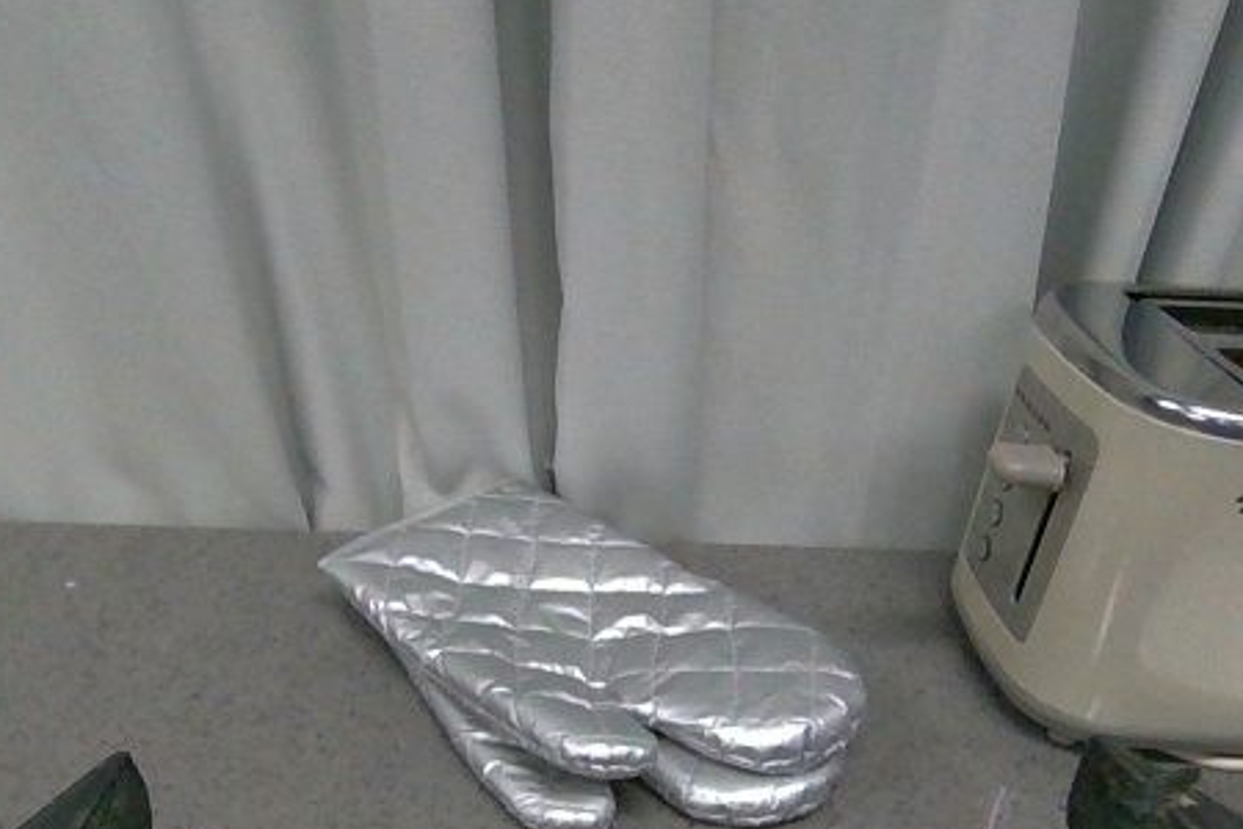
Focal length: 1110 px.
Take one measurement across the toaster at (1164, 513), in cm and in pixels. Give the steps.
Real size: about 23.2 cm
Opposite edges: (1164, 291), (1164, 747)
Apparent size = 747 - 291 = 456 px
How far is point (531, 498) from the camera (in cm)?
65.8
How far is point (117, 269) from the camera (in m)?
0.614
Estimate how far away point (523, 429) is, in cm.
66.1
